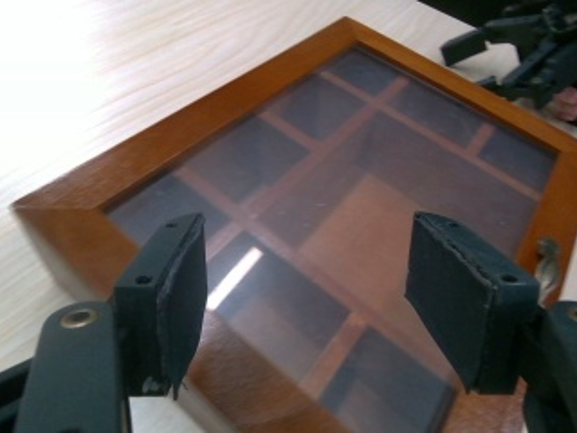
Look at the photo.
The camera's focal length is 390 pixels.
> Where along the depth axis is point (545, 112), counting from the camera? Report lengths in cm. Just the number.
39.3
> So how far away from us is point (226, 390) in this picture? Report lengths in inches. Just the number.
4.9
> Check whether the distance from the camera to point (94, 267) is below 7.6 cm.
no
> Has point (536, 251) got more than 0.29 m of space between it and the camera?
no
